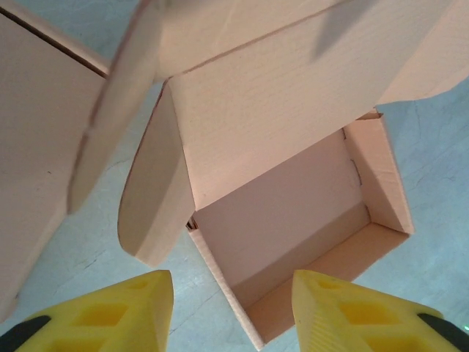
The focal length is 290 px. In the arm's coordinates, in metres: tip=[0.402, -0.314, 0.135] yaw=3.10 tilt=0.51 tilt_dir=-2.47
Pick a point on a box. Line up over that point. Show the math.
Box: pixel (51, 77)
Spot straight below the gripper: (167, 209)
Error right in the image ≈ -0.055 m
Error up in the image ≈ 0.074 m
Image right, in the arm's axes = (cos(yaw), sin(yaw)) = (cos(3.10), sin(3.10)) = (-0.999, 0.042)
Image up, in the arm's axes = (-sin(yaw), cos(yaw)) = (-0.042, -0.999)
Move = error right × image right + error up × image up = -0.055 × (-0.999, 0.042) + 0.074 × (-0.042, -0.999) = (0.052, -0.076) m
Target = tip + move = (0.402, -0.314) + (0.052, -0.076) = (0.454, -0.390) m
Length of the move = √(0.052² + (-0.076)²) = 0.092 m
Lined up already (within 0.02 m)? 0.092 ≥ 0.02, so no
